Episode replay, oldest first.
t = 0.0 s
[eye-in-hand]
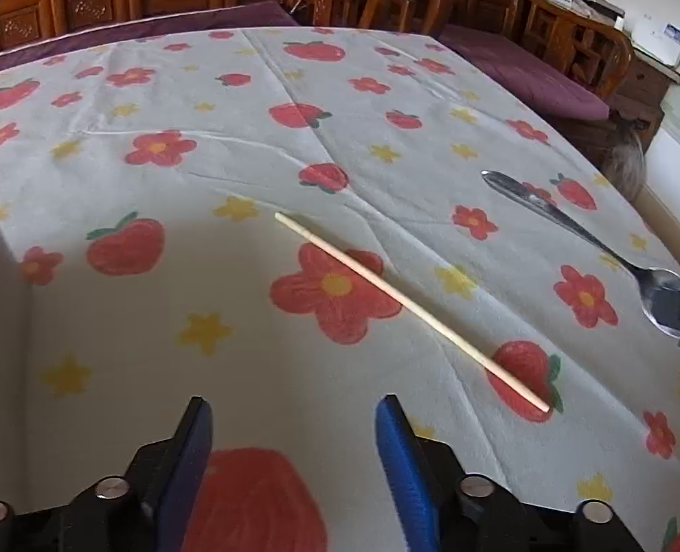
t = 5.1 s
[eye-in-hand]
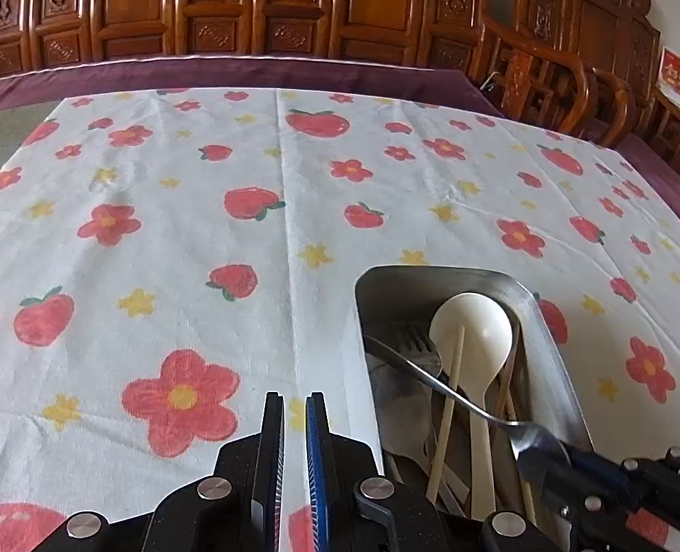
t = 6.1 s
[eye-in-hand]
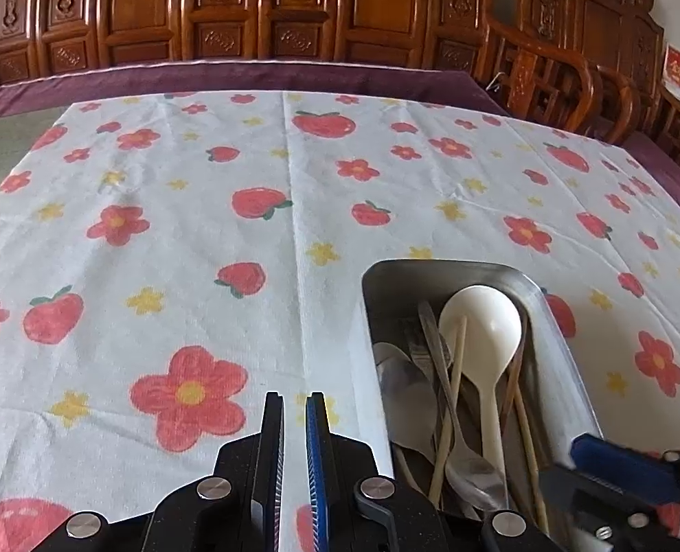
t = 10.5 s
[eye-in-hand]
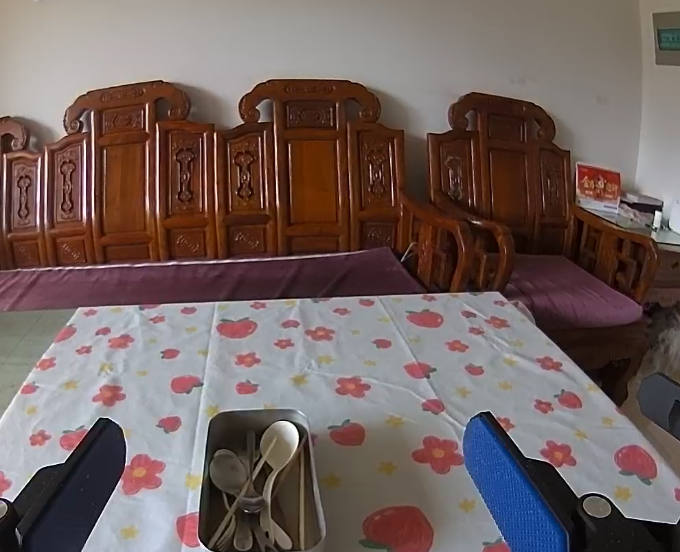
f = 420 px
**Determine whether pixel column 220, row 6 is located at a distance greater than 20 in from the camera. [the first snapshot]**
Yes.

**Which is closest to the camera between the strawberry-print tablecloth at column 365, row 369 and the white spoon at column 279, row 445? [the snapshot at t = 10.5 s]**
white spoon

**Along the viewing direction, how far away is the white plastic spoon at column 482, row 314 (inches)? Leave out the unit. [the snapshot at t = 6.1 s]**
10.5

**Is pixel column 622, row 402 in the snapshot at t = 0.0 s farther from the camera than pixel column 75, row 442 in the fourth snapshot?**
No.

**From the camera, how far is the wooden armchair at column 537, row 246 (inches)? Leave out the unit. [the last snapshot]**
65.8

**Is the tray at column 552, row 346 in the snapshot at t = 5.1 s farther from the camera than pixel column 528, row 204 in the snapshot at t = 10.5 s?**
No.

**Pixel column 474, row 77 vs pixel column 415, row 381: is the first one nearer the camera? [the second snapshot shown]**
No.

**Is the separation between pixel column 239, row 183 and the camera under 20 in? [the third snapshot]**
Yes.

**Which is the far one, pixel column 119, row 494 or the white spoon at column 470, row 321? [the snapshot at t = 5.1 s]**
white spoon at column 470, row 321

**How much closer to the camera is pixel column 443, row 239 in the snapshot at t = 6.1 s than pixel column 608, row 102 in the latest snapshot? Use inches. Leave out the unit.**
50.8

